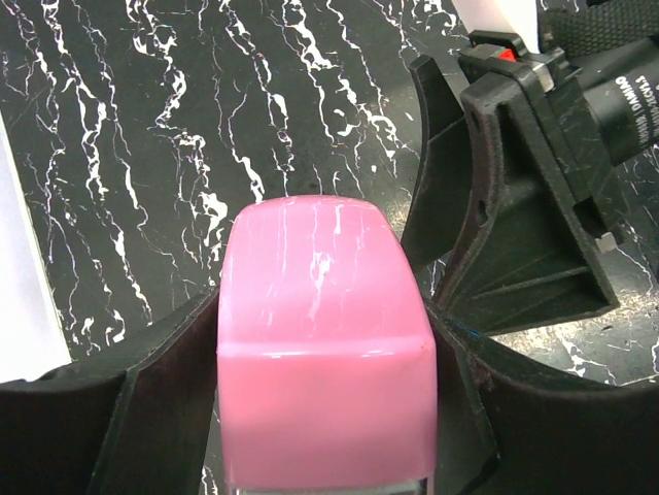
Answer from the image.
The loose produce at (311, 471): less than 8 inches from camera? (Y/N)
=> not in this picture
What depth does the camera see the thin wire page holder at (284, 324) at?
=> not in this picture
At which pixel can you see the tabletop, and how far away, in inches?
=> (154, 124), 18.0 inches
